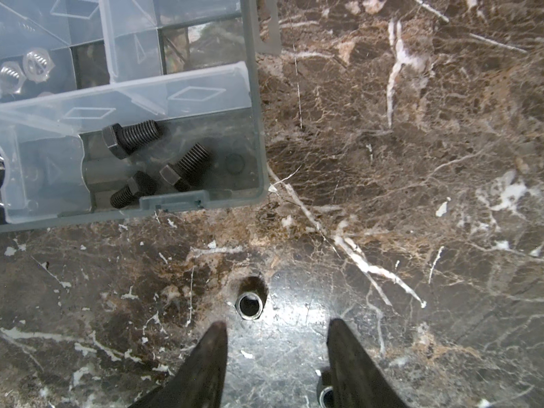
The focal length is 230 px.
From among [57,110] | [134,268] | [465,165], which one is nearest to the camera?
[57,110]

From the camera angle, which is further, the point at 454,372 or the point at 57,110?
the point at 454,372

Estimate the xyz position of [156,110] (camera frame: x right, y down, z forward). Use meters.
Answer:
(-0.079, -0.060, 0.158)

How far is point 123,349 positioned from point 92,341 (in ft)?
0.09

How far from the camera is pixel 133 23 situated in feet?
0.48

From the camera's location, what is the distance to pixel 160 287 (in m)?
0.19

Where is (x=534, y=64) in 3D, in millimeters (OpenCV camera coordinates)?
(183, -90, 154)

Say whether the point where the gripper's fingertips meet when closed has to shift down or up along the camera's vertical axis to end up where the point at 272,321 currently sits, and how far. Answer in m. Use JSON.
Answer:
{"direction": "down", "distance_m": 0.036}

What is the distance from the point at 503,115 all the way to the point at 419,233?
9.6 centimetres

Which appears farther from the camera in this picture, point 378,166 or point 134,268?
point 134,268

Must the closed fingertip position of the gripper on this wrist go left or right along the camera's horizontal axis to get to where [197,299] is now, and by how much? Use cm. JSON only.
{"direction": "left", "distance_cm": 6.3}

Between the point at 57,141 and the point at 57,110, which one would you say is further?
the point at 57,141

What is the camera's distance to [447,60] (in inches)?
6.29

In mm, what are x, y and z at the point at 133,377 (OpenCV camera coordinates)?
(-116, 136, 195)

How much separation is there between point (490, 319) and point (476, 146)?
118 mm

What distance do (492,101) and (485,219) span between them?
0.08 m

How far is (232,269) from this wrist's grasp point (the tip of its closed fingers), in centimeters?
9.3

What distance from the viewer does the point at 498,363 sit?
165 mm

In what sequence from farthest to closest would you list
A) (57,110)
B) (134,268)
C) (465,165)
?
(134,268)
(465,165)
(57,110)

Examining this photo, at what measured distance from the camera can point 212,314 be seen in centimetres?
18.6

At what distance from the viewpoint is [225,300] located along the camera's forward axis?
0.18 m

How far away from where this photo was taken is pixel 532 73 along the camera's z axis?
0.15 m

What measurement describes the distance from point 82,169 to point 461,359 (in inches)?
12.61

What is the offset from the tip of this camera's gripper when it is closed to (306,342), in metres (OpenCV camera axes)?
(0.024, 0.051, 0.084)

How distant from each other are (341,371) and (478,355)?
0.541 ft

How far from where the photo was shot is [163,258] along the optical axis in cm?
18.8

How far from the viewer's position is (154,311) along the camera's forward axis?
0.19 m
